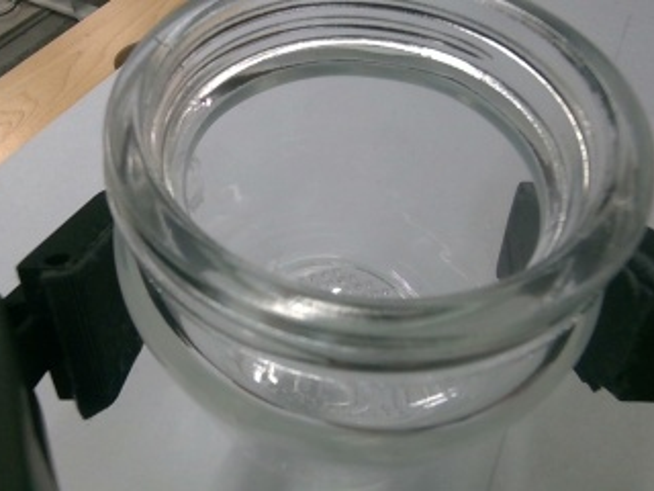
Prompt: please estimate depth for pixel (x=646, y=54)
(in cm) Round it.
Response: 31 cm.

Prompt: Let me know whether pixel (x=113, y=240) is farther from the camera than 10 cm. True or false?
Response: False.

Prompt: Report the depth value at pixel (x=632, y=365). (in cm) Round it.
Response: 8 cm.

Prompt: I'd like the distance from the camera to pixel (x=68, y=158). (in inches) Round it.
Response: 10 in.

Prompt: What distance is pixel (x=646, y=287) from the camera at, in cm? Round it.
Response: 7 cm.

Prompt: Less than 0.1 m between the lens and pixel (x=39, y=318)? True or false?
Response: True.

